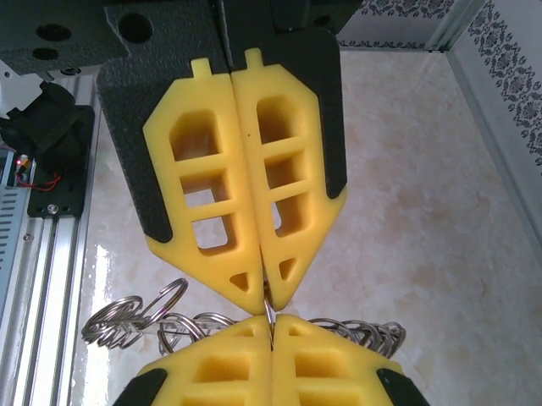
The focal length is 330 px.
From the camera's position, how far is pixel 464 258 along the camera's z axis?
0.53 m

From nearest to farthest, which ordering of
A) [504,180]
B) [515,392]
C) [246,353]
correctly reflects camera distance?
[246,353] → [515,392] → [504,180]

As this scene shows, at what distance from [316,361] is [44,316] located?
1.557 feet

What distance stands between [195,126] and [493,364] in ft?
1.86

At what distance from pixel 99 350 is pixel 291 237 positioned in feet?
1.42

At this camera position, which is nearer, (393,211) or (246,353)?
(246,353)

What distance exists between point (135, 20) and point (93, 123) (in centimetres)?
55.7

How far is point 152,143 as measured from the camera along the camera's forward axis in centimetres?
6.8

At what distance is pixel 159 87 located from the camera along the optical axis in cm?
6.6

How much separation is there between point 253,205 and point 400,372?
46 mm

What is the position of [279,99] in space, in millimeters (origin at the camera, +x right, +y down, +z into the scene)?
(2, -24, 76)

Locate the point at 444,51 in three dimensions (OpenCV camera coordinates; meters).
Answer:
(0.407, -0.367, 0.777)

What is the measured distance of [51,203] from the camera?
18.70 inches

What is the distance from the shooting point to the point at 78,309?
0.43 metres

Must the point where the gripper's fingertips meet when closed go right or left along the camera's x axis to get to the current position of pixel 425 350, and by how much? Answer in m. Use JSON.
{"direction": "right", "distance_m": 0.217}

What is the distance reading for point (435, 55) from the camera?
2.408 feet

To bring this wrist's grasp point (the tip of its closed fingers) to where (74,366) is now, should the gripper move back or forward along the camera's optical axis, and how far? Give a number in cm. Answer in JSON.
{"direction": "forward", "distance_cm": 31.1}

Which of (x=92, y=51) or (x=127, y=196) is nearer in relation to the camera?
(x=92, y=51)

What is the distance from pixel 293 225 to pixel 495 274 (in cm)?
56.9

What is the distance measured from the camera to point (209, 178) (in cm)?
8.0

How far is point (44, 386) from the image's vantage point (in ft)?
1.29

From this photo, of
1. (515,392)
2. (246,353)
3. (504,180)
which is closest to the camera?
(246,353)

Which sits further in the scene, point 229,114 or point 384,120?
point 384,120

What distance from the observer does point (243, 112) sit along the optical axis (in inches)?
2.86

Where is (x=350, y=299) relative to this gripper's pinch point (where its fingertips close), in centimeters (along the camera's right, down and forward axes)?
(11.4, 9.9, 38.9)

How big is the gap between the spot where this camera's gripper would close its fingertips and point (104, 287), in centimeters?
42.5

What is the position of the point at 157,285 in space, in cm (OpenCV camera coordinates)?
(-15.7, 10.8, 45.6)
